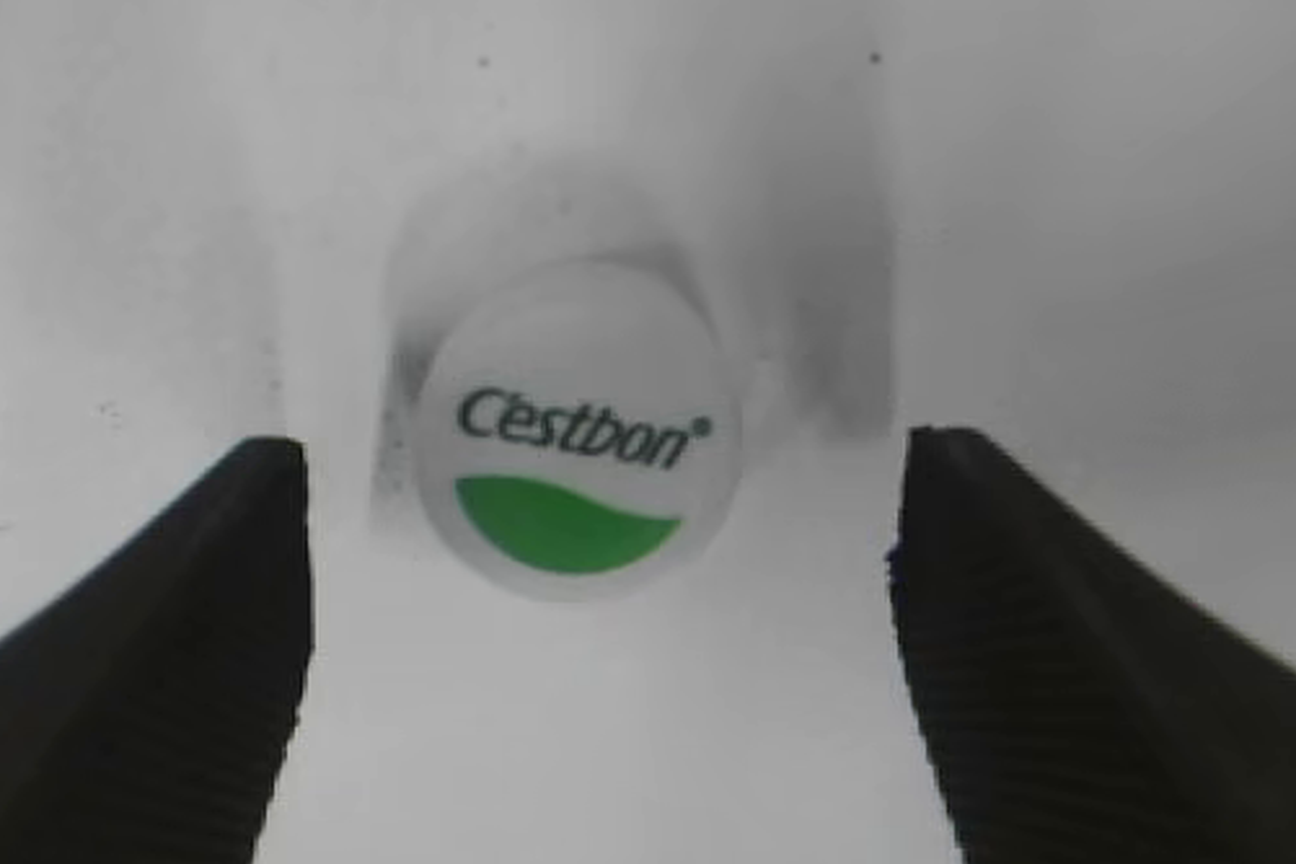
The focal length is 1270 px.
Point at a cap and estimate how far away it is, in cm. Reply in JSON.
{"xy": [572, 430], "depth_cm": 10.9}
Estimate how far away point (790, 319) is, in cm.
11.7
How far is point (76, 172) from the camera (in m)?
0.113
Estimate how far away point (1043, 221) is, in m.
0.114
